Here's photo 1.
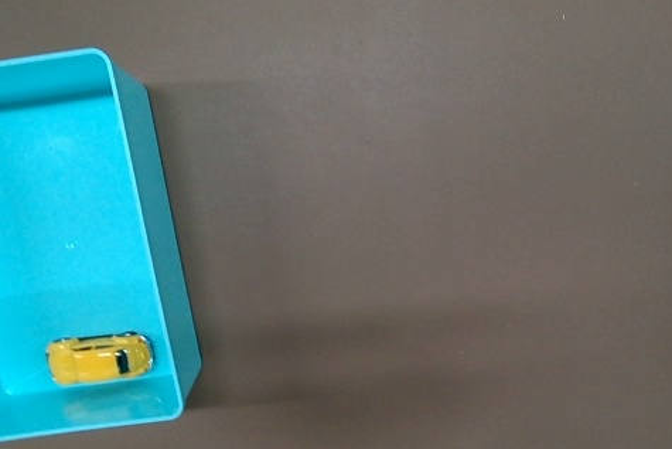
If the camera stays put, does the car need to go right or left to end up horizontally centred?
right
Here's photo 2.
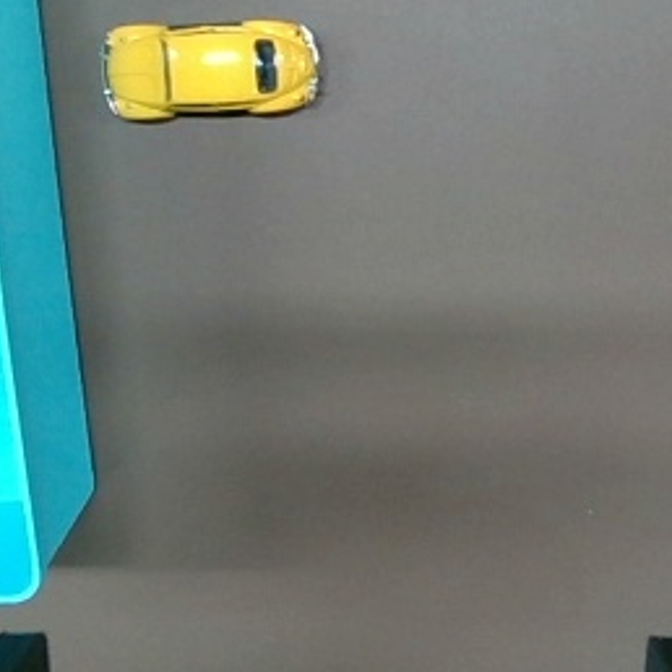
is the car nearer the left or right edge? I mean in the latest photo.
left
